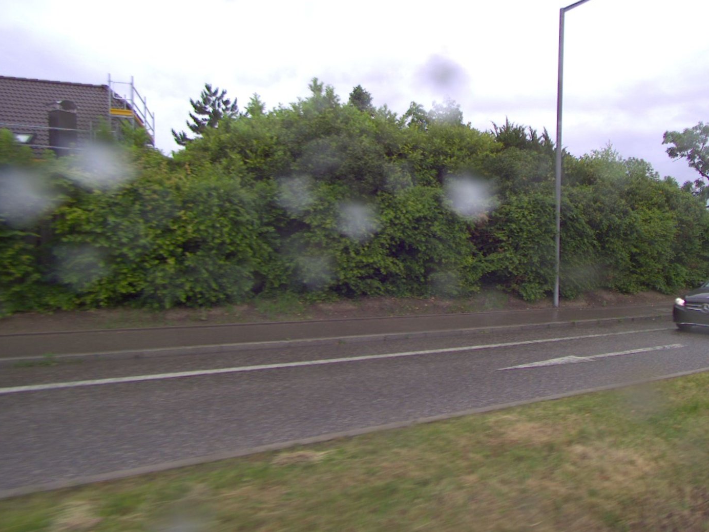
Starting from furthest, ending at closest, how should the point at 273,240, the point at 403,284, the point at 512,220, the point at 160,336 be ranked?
the point at 512,220
the point at 403,284
the point at 273,240
the point at 160,336

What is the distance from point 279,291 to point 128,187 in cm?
356

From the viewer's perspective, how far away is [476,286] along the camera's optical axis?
44.3 feet

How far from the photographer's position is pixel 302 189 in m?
11.3

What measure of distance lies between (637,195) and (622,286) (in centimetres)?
323

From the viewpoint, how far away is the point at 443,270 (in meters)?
12.6

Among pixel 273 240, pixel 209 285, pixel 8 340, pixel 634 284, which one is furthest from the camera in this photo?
pixel 634 284

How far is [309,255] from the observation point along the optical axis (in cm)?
1121

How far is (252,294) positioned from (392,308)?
10.8 ft

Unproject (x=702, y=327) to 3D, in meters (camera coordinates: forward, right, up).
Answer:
(11.16, 8.15, -1.38)

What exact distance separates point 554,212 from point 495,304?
3.17 metres

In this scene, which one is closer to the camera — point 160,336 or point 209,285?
point 160,336

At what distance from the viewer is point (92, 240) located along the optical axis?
9.11m

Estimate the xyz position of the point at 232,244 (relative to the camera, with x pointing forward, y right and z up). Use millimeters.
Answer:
(10214, -2391, 409)

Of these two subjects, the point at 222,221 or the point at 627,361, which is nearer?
the point at 627,361

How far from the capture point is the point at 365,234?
11.6 m

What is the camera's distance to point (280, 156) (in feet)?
37.5

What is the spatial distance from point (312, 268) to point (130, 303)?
3.50m

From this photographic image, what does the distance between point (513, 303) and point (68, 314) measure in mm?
10165

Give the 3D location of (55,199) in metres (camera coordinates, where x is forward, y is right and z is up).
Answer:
(9.18, -5.13, 1.10)

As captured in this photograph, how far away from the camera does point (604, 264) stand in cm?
1586

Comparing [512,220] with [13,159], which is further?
[512,220]

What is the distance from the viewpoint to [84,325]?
882 cm
